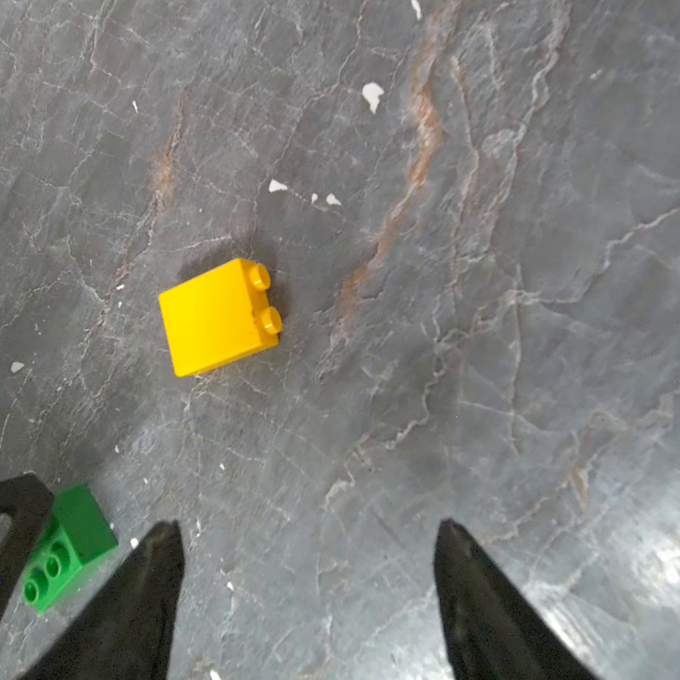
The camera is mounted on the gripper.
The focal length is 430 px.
Prompt: The small yellow two-stud brick located at (x=222, y=323) is the destination. Which way should the small green square brick located at (x=77, y=542) be pushed: left or right?
Response: Right.

Prompt: Suppose the gripper extends 10 cm forward. Do the fingertips end up short of the point level with the small yellow two-stud brick located at (x=222, y=323)?
Response: No.

Prompt: If the gripper has to avoid the small green square brick located at (x=77, y=542), which way should it move vertically in the image, up or down?
Response: Up.

Prompt: Up or down in the image: which way must the small yellow two-stud brick located at (x=222, y=323) move to reach the small green square brick located at (x=77, y=542)?
Response: Down.

